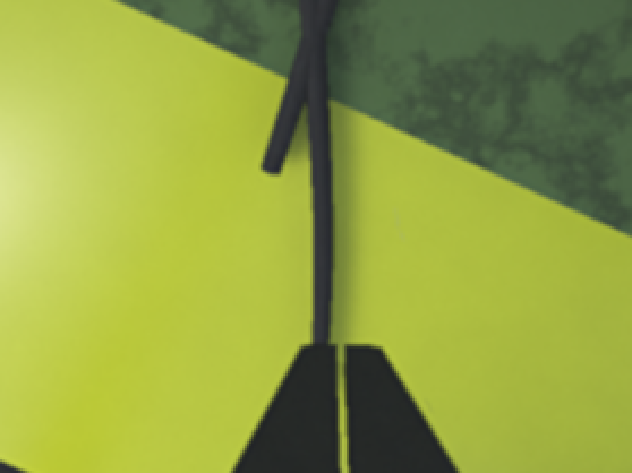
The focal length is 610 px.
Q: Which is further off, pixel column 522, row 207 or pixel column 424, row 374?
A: Pixel column 424, row 374
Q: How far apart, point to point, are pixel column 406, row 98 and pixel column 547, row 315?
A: 9.0 cm
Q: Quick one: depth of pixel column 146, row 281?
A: 20.3 cm
